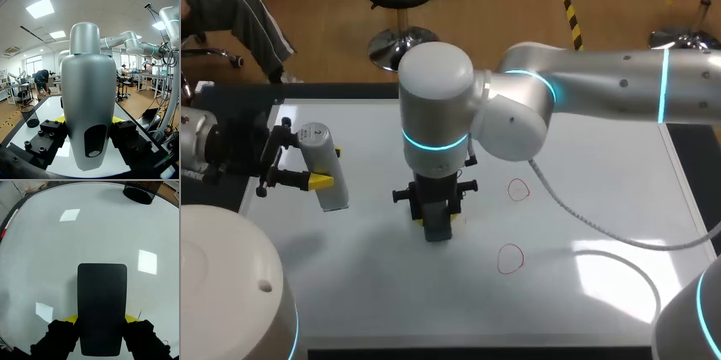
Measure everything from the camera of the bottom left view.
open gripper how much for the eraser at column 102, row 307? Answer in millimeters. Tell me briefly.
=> Best guess: 51 mm.
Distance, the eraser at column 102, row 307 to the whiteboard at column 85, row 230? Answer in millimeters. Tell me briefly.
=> About 153 mm.
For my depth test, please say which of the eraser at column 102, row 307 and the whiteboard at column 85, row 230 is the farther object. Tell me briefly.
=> The whiteboard is the farther one.
